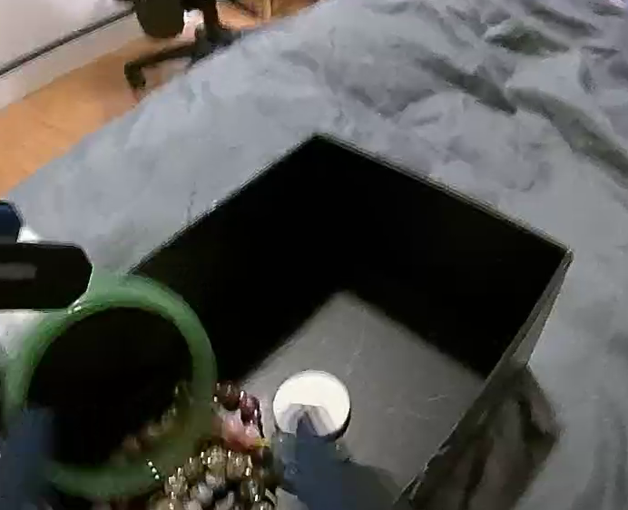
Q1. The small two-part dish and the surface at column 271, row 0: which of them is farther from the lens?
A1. not in this picture

